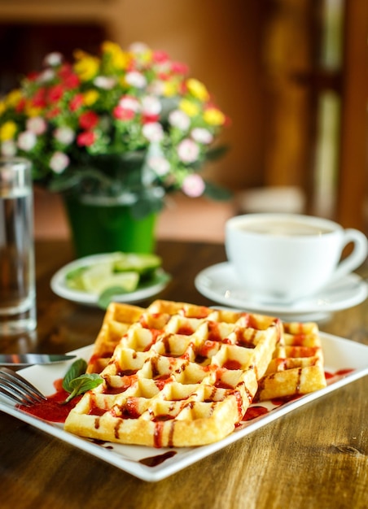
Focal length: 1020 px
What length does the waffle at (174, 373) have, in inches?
6.8

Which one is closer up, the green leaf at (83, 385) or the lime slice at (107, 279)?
green leaf

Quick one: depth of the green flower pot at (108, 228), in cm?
113.1

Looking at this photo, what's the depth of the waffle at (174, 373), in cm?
75.2

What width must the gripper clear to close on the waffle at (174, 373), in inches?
4.2

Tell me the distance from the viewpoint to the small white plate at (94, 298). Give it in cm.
96.9

